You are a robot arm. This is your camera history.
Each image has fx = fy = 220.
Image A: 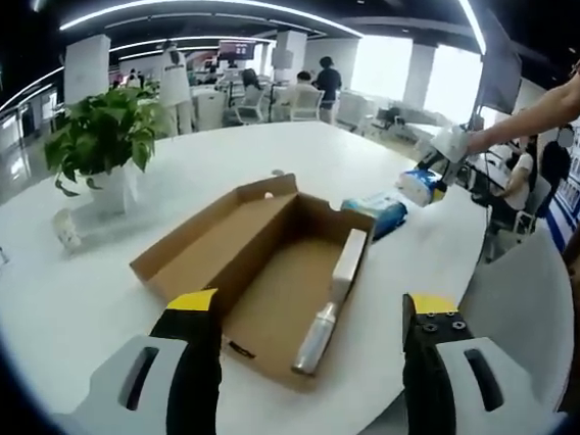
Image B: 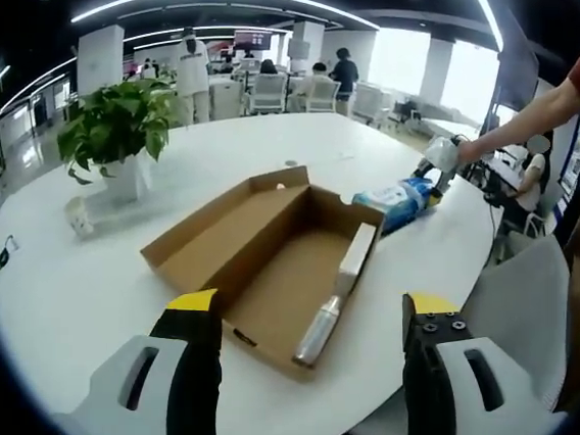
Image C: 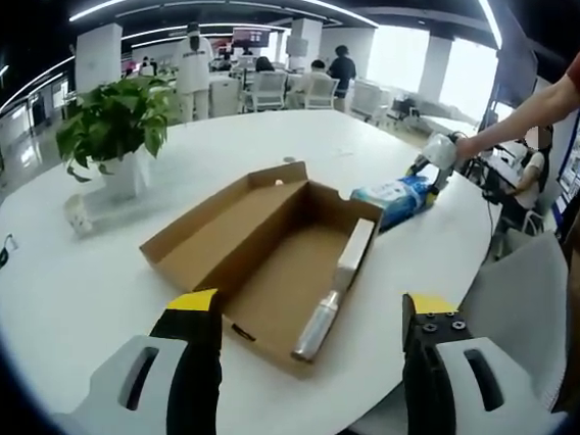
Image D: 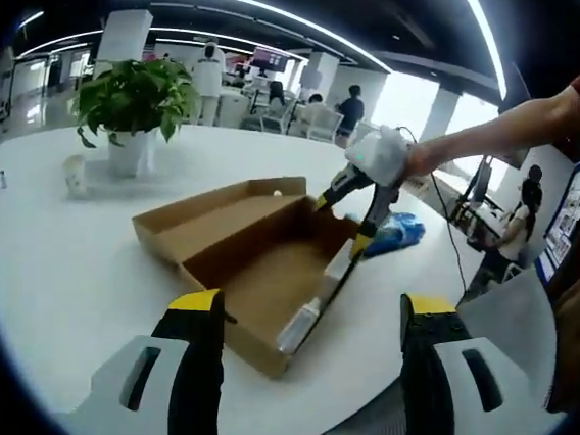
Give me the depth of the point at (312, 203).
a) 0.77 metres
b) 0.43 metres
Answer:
b)
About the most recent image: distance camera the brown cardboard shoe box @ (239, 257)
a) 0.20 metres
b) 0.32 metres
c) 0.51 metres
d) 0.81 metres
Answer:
b)
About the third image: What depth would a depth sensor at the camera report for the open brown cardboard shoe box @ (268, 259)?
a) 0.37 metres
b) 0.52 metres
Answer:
a)
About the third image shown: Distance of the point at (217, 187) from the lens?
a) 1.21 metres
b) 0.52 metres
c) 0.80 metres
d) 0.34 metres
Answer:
b)
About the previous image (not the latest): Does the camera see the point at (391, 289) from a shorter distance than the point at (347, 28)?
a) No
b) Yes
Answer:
b)
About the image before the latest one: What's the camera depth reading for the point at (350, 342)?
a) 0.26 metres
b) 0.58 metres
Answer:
a)
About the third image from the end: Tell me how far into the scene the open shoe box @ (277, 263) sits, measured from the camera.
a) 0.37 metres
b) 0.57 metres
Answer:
a)
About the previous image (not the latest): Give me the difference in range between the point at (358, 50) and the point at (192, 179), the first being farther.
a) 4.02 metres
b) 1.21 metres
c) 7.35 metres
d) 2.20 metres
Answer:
a)
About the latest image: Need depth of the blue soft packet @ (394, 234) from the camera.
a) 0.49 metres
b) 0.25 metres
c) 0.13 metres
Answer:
a)
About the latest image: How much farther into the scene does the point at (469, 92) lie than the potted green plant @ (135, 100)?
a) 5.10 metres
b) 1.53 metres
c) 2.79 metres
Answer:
c)
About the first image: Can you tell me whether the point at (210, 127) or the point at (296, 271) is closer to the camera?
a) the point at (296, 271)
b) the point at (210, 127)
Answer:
a)
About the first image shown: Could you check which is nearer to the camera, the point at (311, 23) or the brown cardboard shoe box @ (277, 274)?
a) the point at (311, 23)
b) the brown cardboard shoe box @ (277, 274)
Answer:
b)
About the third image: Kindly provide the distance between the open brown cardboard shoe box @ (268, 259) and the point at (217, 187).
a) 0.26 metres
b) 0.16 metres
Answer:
a)
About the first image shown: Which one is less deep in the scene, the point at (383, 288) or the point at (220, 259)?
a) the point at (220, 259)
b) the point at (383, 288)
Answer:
a)
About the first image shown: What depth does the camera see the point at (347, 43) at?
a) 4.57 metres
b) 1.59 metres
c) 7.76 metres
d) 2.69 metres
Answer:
a)
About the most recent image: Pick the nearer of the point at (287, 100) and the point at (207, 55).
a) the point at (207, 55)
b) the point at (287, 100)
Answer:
a)
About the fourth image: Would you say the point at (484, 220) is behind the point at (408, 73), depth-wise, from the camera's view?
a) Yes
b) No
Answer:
b)
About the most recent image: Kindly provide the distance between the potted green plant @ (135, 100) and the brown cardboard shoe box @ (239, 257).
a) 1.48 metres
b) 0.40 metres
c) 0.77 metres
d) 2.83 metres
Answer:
b)
